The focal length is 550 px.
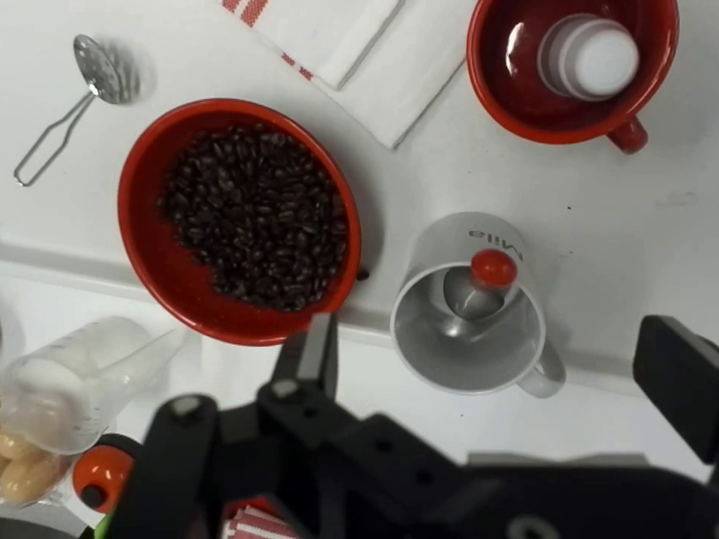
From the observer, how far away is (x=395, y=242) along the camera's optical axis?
385mm

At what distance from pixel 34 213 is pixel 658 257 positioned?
0.466 metres

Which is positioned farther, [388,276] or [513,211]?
[388,276]

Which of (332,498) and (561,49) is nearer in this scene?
(332,498)

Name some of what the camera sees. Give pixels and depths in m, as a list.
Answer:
- pale mug (469,351): 0.339 m
- silvery slotted spoon (98,68): 0.385 m
- red bowl (148,246): 0.384 m
- white shaker (597,60): 0.251 m

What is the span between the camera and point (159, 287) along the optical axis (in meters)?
0.383

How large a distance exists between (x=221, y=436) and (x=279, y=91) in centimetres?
30.4

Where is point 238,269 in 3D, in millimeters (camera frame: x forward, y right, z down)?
(402, -87, 0)

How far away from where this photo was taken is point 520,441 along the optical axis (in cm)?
41.8

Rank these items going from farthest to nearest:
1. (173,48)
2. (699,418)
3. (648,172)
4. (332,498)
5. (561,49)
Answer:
(173,48) > (648,172) > (561,49) > (699,418) > (332,498)

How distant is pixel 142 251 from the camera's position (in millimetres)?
379

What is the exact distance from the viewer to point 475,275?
0.944 ft

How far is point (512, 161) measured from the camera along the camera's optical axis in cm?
34.7

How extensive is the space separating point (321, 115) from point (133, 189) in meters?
0.131

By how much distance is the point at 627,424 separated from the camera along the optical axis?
39.1 centimetres

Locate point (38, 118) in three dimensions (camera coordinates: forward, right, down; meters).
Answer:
(0.421, -0.240, -0.113)

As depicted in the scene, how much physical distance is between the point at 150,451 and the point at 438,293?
291 millimetres

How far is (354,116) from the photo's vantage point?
35.4 centimetres
